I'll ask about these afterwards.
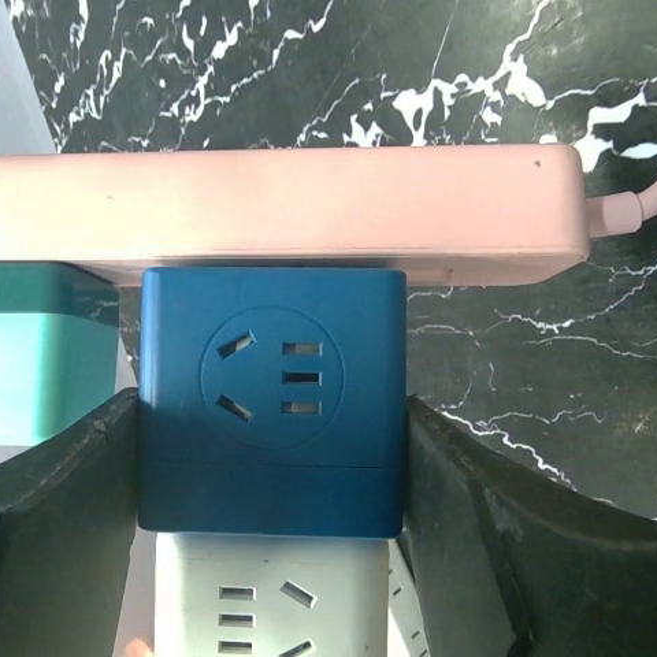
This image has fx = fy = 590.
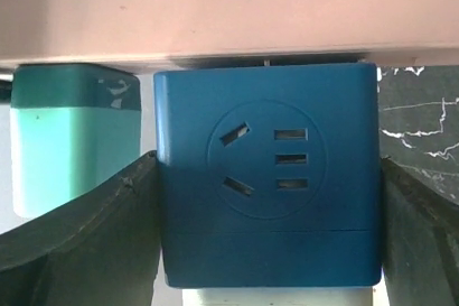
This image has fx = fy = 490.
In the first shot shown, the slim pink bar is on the right.
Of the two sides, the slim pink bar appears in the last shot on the right.
